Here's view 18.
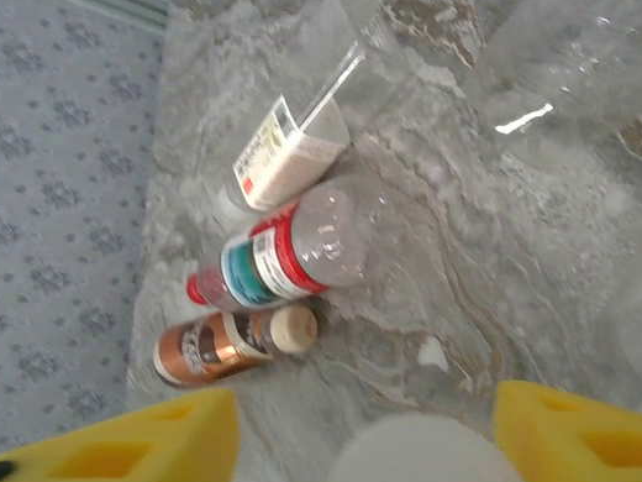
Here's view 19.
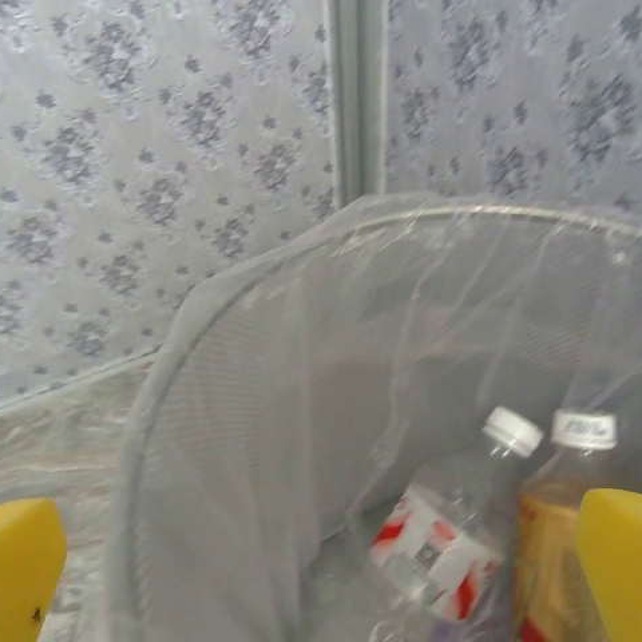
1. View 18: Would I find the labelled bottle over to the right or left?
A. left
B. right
A
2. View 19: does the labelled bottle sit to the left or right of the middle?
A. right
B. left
A
